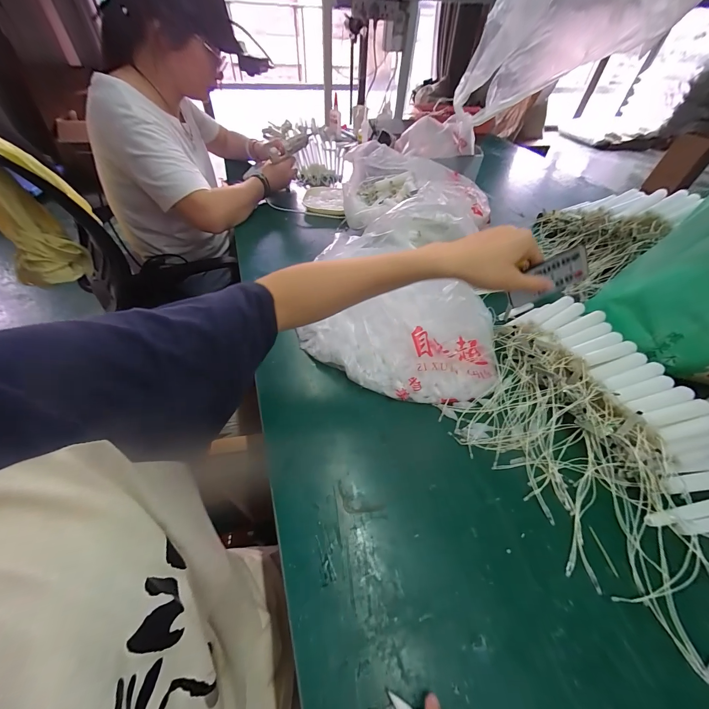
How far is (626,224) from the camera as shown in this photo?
1.931 ft

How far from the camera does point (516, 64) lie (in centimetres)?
37.2

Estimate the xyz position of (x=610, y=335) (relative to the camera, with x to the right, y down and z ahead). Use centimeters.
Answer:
(36.2, -2.6, 42.1)

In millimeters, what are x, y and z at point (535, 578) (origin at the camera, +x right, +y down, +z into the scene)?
(174, 216, 287)

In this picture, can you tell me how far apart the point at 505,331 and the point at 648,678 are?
0.387m

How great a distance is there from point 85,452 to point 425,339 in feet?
1.173

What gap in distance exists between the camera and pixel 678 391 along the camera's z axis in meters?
0.364

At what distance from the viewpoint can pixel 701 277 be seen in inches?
13.99

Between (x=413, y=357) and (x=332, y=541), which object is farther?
(x=413, y=357)

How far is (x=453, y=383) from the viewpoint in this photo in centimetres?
41.0

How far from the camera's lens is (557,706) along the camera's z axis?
233 mm

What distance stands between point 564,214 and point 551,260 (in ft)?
1.753

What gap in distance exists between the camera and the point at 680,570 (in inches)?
11.29

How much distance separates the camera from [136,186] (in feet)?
2.442

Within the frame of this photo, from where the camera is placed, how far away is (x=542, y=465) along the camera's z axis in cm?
35.7

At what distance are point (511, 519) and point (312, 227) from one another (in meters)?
0.723

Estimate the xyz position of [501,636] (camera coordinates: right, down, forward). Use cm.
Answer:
(12.8, 24.5, 25.8)

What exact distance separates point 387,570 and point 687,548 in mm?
301

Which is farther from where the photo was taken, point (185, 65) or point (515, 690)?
point (185, 65)

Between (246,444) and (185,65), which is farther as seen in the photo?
(185,65)

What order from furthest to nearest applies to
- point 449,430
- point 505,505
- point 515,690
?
point 449,430, point 505,505, point 515,690

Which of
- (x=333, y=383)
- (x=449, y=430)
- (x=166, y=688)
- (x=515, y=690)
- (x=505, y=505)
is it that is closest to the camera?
(x=166, y=688)

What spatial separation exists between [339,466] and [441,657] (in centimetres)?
18.4
